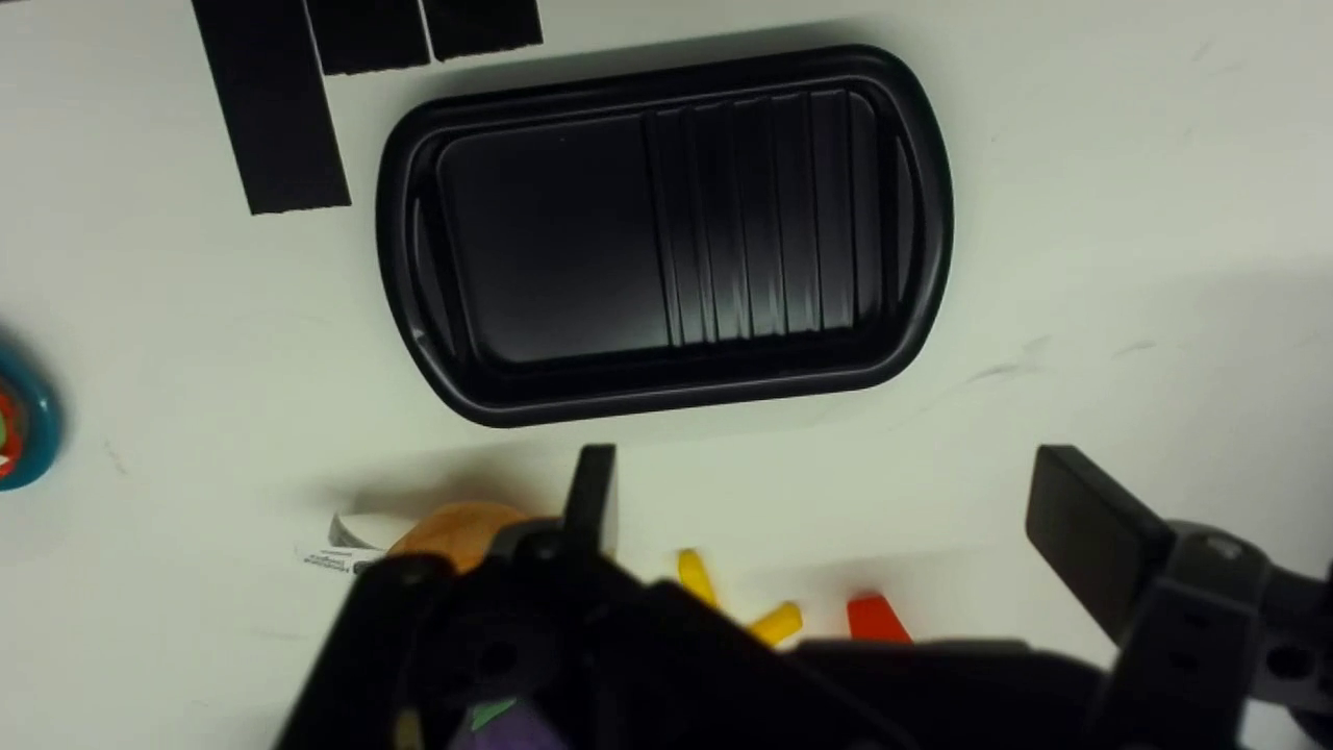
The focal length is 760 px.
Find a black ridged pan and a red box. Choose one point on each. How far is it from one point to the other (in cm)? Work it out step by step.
Black ridged pan: at (667, 402), depth ≈ 37.3 cm
Red box: at (875, 619), depth ≈ 42.6 cm
Difference in the image plane ≈ 16.8 cm
Depth difference = 42.6 − 37.3 = 5.3 cm
Straight-line distance = √(difference in the image plane² + depth difference²) = √(16.8² + 5.3²) = 17.6 cm
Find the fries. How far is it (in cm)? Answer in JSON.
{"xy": [776, 624], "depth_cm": 43.9}
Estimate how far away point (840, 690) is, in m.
0.079
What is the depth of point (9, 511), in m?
0.431
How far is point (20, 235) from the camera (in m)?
0.376
